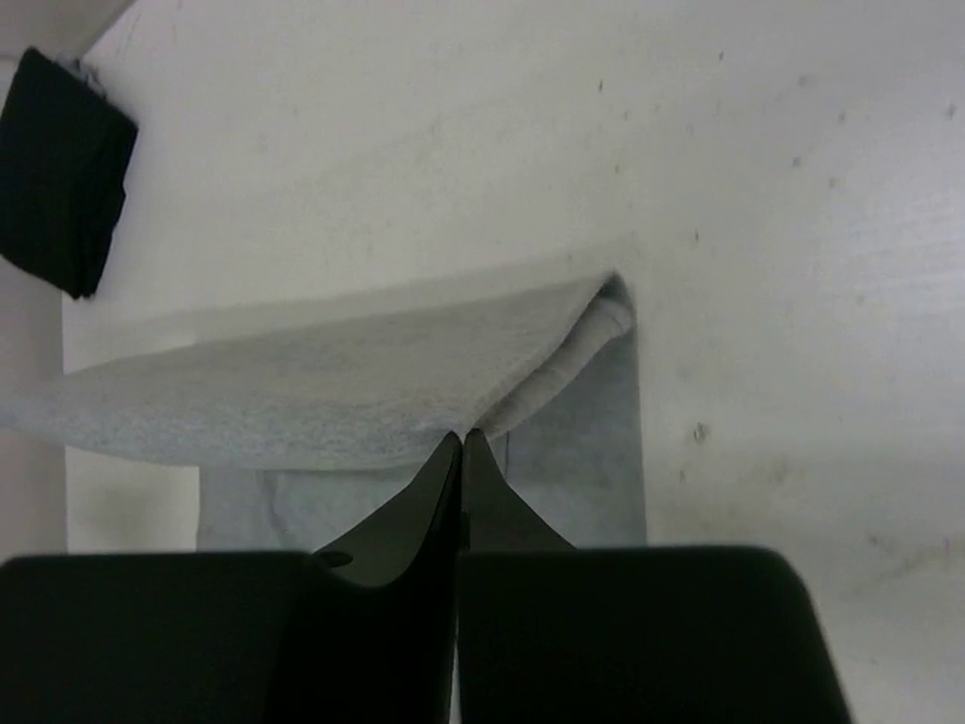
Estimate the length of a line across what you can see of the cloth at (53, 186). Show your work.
Real size: about 20.3 cm
Edges: (28, 271), (85, 82)
Size in pixels = sqrt((85 - 28)^2 + (271 - 82)^2) = 197 px
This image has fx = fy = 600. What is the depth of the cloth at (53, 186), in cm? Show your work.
Distance = focal length * real size / size in pixels = 600 * 20.3 / 197 = 61.8 cm
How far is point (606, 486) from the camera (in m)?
0.262
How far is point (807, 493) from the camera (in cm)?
21.4
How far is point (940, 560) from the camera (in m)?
0.191
